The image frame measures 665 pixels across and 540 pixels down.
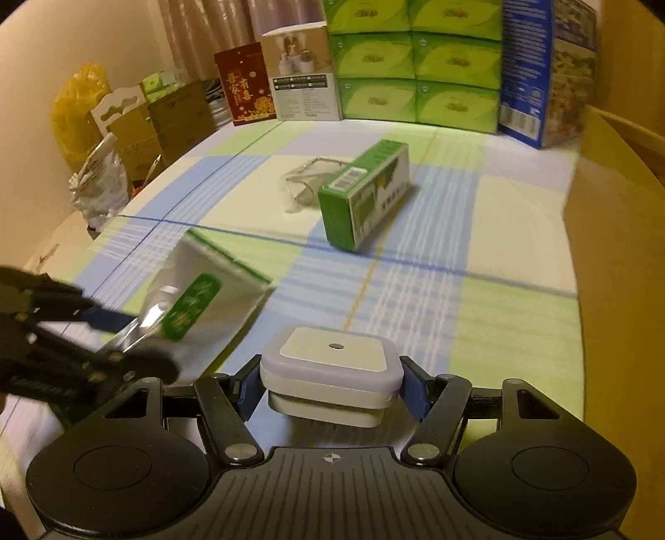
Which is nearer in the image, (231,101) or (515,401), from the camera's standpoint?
(515,401)

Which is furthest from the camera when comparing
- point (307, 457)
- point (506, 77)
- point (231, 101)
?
point (231, 101)

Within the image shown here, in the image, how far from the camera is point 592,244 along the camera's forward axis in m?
0.174

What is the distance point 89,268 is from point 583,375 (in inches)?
20.63

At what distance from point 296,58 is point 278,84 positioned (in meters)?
0.066

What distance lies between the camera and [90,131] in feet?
3.119

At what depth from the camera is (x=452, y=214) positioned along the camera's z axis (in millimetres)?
280

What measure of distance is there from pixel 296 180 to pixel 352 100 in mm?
260

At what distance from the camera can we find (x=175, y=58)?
1293 millimetres

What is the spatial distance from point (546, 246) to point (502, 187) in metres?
0.100

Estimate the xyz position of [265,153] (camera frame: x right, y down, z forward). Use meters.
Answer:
(-0.097, -0.202, 0.435)

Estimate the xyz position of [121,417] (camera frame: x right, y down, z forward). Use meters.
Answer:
(-0.057, 0.035, 0.065)

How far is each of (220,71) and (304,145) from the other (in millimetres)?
253

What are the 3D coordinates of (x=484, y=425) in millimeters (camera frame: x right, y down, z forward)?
(82, 74, 140)

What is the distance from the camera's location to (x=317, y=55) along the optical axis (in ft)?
1.310

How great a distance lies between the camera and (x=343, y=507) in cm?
4.3

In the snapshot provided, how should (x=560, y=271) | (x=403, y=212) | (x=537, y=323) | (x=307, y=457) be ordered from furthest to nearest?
1. (x=403, y=212)
2. (x=560, y=271)
3. (x=537, y=323)
4. (x=307, y=457)

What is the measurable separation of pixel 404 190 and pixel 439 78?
236 millimetres

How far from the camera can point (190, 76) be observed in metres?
1.382

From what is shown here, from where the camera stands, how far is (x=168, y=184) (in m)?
0.428

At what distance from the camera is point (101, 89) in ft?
2.983

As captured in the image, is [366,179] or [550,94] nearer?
[366,179]
